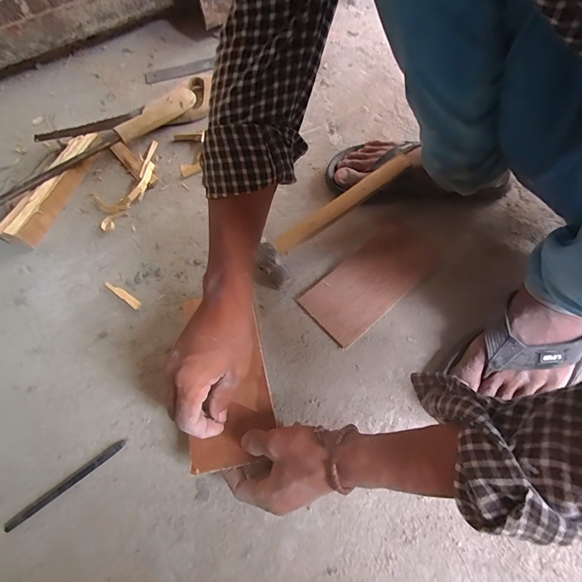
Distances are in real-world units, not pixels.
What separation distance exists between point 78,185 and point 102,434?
408 mm

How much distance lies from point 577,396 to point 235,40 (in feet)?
1.199

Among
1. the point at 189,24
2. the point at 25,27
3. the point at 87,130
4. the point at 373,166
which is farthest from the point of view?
the point at 189,24

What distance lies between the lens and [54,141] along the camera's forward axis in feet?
1.935

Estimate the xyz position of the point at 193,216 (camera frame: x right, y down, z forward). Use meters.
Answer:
(-0.155, -0.120, 0.553)

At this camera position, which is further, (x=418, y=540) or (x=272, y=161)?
(x=418, y=540)

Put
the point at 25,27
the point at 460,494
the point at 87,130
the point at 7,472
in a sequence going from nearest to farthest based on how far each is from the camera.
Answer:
the point at 460,494 < the point at 7,472 < the point at 87,130 < the point at 25,27

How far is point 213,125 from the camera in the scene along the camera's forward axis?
0.316 m

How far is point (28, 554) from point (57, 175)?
511 millimetres

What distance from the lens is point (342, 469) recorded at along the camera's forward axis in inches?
11.06

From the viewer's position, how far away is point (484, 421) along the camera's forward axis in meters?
0.233

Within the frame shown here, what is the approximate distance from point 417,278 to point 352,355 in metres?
0.147

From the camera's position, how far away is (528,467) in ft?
0.702

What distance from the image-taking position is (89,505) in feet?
1.250

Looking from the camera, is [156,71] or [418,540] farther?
[156,71]

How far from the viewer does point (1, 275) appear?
1.689ft

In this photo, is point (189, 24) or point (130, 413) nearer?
point (130, 413)

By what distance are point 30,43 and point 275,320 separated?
2.482 feet

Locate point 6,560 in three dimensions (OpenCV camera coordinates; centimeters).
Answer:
(-29.8, 28.2, 36.1)

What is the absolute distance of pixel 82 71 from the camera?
74.5 centimetres

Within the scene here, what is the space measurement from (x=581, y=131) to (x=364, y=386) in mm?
341

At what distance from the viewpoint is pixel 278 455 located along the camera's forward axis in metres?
0.308

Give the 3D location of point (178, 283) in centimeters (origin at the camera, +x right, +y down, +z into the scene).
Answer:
(-16.2, -1.1, 49.7)
